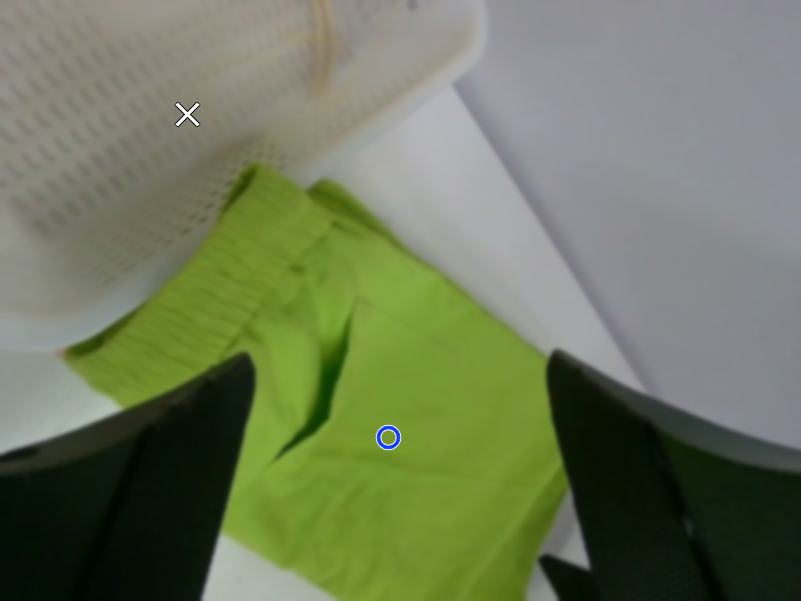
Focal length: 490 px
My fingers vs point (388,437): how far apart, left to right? That's 8 mm to the left.
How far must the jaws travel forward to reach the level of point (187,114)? Approximately 212 mm.
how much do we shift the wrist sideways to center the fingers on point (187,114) 134 mm to the left to line up with point (187,114).
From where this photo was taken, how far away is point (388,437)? Maybe 405 mm.
